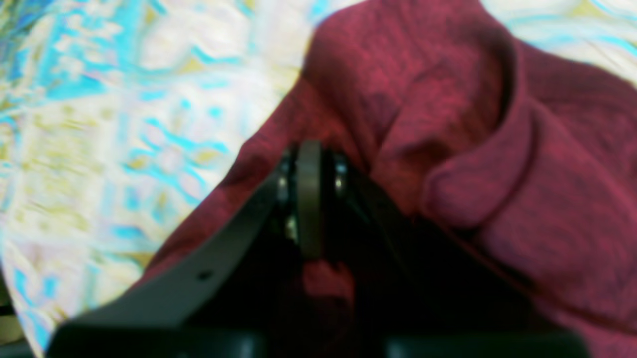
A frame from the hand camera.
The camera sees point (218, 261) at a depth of 6.1 cm.
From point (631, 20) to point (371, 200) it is 15.2 cm.
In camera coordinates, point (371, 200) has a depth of 8.5 cm.
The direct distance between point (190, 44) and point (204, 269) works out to 17.0 cm.
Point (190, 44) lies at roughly 17.6 cm from the camera.
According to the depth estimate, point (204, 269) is 5.8 cm from the camera.
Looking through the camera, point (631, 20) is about 12.0 cm away.
